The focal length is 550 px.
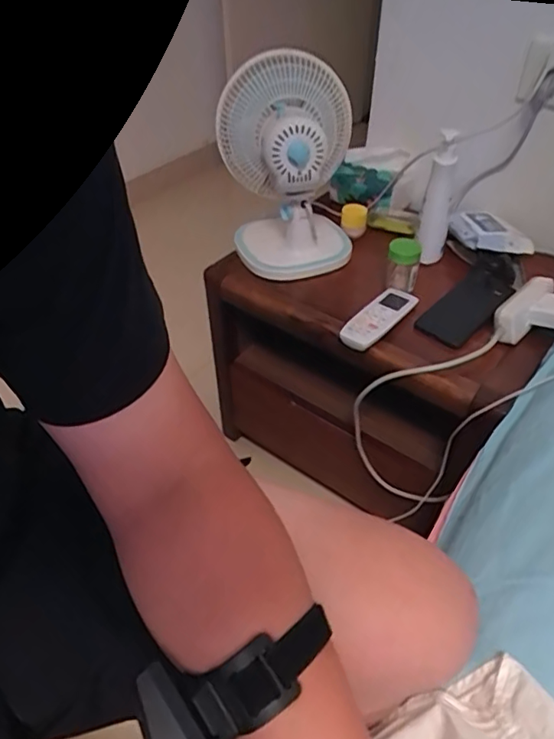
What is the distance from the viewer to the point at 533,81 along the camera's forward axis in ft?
2.708

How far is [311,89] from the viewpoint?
2.721 ft

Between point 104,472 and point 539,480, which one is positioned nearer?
point 104,472

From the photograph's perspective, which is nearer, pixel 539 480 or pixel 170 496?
pixel 170 496

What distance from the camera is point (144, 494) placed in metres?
0.316

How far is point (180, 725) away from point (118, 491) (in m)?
0.126

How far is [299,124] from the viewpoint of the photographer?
77.6 centimetres

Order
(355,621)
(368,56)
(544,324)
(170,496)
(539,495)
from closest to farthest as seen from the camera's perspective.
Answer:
(170,496), (355,621), (539,495), (544,324), (368,56)

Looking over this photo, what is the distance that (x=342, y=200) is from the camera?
105.2 centimetres

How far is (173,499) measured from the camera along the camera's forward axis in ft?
1.031

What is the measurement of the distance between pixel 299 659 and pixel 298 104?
0.774 m

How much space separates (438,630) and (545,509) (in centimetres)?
23.7

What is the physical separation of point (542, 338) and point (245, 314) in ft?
1.482

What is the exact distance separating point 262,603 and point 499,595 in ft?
0.926

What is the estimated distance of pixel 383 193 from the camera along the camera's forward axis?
991 millimetres

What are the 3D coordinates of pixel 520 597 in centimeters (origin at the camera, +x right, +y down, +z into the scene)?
(21.0, 19.6, 47.3)

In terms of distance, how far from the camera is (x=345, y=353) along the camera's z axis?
805 millimetres

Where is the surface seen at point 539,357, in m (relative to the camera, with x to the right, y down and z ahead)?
(0.354, -0.016, 0.742)

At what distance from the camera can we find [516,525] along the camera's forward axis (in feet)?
1.737

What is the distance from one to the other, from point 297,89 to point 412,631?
75.7 centimetres

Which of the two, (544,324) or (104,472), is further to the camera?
(544,324)

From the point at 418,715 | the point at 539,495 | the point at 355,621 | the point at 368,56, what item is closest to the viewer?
the point at 355,621

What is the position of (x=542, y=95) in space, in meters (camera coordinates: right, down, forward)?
(0.395, -0.409, 0.818)
